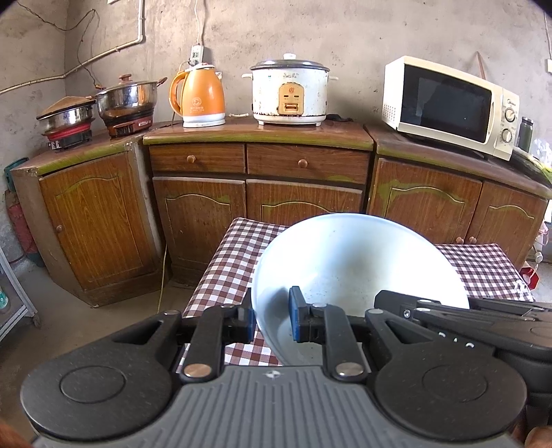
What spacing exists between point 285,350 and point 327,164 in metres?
0.672

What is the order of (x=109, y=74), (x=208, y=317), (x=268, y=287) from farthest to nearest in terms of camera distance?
(x=109, y=74) → (x=268, y=287) → (x=208, y=317)

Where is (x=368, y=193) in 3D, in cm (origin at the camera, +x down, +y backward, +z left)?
(-12.3, -75.1, -29.2)

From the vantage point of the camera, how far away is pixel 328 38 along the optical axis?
2.884 feet

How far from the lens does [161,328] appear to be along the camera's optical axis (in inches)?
3.38

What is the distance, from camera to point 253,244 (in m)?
0.657

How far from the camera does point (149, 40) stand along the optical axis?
3.262ft

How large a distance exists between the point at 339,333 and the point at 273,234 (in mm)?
625

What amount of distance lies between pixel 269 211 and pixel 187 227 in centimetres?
34.7

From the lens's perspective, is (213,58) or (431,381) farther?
(213,58)

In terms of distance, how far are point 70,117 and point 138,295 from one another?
886mm

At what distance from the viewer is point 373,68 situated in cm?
90.5

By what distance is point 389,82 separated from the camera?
76.4 centimetres

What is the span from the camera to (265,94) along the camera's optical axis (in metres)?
0.757

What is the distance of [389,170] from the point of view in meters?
0.677

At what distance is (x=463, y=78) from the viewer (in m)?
0.512

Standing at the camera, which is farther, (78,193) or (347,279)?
(78,193)

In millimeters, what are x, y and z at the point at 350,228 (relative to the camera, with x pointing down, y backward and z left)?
(-3, -181, -55)

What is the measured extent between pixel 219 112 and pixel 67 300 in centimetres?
118.0

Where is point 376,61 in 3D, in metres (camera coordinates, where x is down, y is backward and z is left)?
(-0.768, -0.884, -0.453)

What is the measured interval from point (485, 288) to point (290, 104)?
2.618 feet

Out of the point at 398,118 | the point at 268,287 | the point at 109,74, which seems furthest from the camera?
the point at 109,74
